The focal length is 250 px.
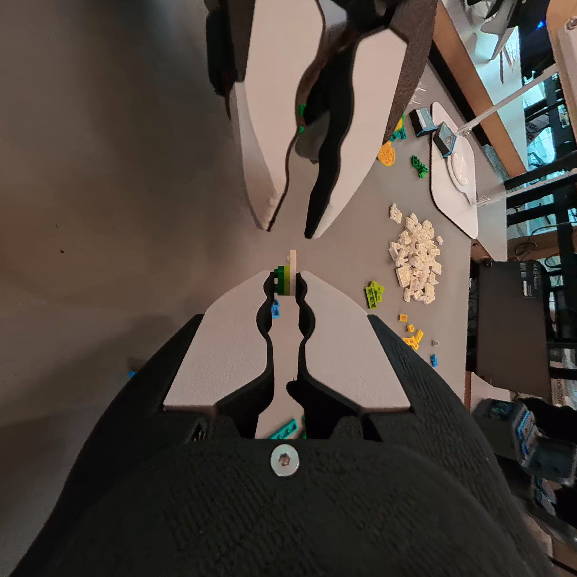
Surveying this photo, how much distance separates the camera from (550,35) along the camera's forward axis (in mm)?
326

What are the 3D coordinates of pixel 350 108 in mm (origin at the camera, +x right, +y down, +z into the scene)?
(27, -79, 108)

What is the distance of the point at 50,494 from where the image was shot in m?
0.117

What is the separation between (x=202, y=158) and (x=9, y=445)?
0.196 m

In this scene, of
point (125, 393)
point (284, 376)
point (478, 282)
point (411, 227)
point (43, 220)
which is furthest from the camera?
point (478, 282)

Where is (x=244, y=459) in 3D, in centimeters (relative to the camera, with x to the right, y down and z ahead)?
(-0.9, 3.4, 5.0)

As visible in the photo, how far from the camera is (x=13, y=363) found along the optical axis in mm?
117

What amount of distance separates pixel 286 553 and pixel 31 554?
4.3cm

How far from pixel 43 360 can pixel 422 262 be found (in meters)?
0.364

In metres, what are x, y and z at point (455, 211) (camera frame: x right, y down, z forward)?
(0.289, -0.135, 0.429)

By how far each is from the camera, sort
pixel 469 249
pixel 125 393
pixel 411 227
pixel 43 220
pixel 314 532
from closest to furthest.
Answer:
pixel 314 532 < pixel 125 393 < pixel 43 220 < pixel 411 227 < pixel 469 249

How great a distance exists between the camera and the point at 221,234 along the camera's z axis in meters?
0.186

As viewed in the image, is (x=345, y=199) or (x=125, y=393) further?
(x=345, y=199)

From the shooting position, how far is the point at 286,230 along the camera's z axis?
22.1 cm

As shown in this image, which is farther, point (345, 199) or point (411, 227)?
point (411, 227)

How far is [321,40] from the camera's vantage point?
0.095 meters

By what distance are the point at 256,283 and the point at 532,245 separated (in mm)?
3114

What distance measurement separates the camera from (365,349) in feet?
0.263

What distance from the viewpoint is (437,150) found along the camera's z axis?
0.422 metres

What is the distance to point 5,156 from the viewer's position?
4.93 inches

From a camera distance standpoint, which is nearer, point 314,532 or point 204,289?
point 314,532

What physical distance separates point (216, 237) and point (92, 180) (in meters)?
0.077

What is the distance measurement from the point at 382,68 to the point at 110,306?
18.1cm
